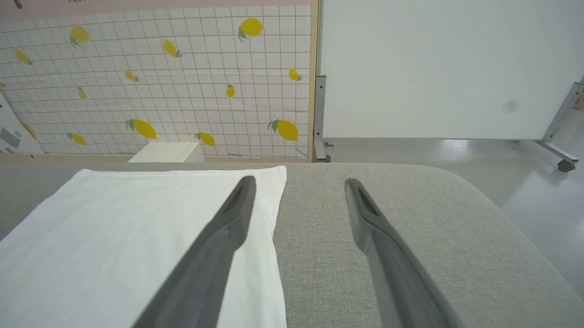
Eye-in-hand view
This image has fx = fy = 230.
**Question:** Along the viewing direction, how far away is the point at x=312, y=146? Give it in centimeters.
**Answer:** 101.0

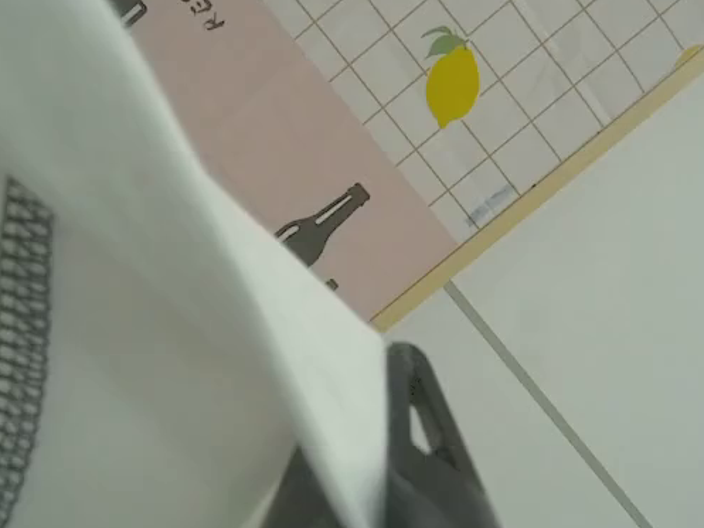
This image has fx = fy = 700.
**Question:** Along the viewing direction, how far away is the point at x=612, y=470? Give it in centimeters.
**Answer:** 87.1

